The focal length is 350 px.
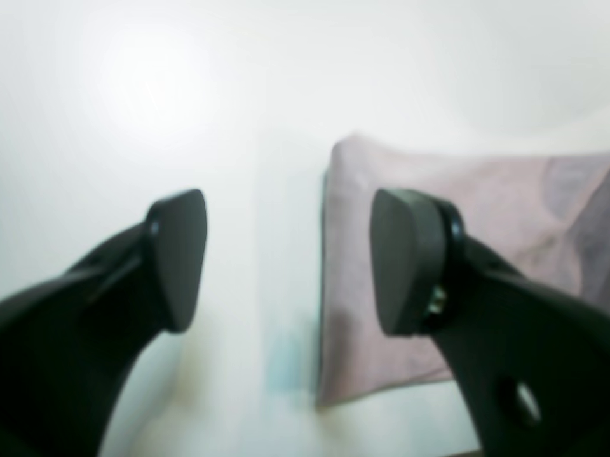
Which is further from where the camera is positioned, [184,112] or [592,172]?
[592,172]

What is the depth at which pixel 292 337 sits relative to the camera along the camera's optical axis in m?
0.187

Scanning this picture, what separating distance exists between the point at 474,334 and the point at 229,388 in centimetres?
13.6

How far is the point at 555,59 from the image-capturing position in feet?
0.955

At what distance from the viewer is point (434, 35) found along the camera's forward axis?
0.805ft

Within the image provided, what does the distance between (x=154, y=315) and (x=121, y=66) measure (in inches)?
5.67

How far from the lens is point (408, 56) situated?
23.5cm

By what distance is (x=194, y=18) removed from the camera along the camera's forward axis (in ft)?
0.607

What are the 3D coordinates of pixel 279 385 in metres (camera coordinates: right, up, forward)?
(-0.014, -0.084, 0.182)

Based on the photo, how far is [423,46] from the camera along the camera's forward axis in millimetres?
241

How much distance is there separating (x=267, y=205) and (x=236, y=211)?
0.018 meters

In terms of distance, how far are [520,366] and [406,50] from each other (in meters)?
0.225

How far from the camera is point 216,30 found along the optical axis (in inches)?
7.43

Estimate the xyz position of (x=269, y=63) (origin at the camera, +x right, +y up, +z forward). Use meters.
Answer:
(-0.020, 0.095, 0.198)

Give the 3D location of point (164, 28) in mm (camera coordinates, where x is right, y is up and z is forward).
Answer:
(-74, 105, 179)

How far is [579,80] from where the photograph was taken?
0.983 feet

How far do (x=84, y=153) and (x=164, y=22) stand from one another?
81 millimetres

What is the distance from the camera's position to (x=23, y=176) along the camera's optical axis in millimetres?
151

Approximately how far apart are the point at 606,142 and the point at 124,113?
376 mm

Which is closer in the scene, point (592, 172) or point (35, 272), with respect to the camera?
point (35, 272)
